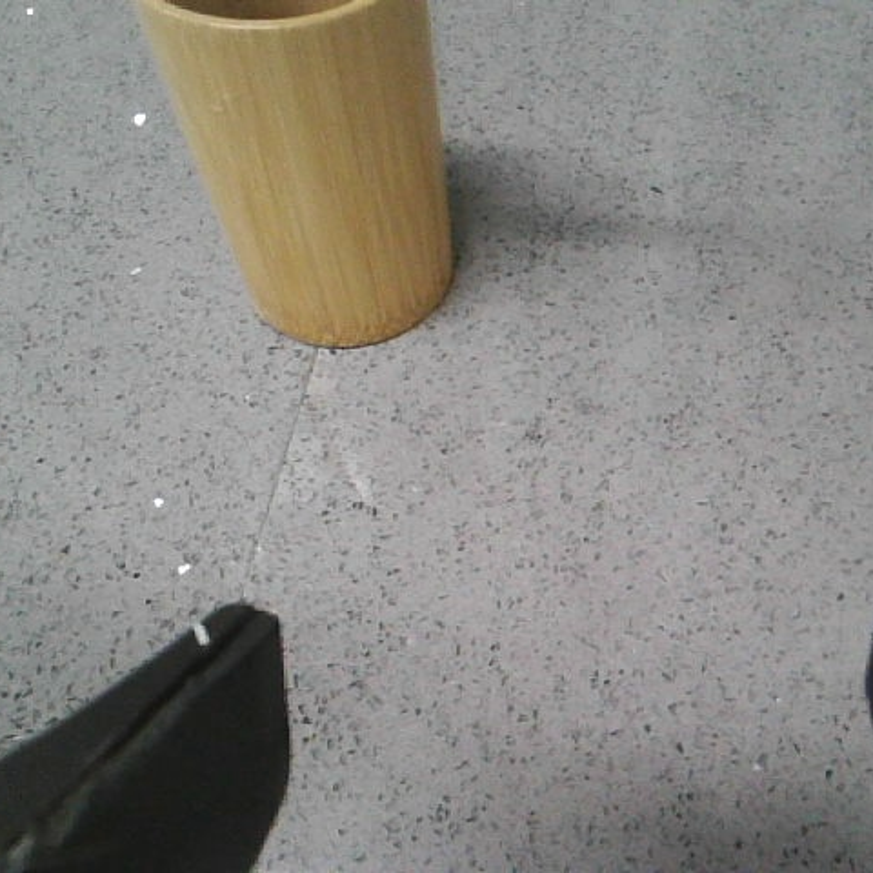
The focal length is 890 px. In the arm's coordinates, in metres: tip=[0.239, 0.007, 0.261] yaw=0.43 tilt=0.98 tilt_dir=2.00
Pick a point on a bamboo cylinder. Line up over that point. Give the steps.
Bamboo cylinder: at (302, 99)
Spot straight below the gripper: (584, 865)
Offset right in the image ≈ -0.071 m
Offset up in the image ≈ 0.172 m
Image right, in the arm's axes = (cos(yaw), sin(yaw)) = (cos(0.43), sin(0.43)) = (0.909, 0.417)
Image up, in the arm's axes = (-sin(yaw), cos(yaw)) = (-0.417, 0.909)
Move = offset right · image right + offset up · image up = -0.071 · (0.909, 0.417) + 0.172 · (-0.417, 0.909) = (-0.136, 0.127) m
Target = tip + move = (0.239, 0.007) + (-0.136, 0.127) = (0.103, 0.134) m
Distance to move = √((-0.136)² + 0.127²) = 0.186 m
Already lined up (within 0.02 m)? 0.186 ≥ 0.02, so no
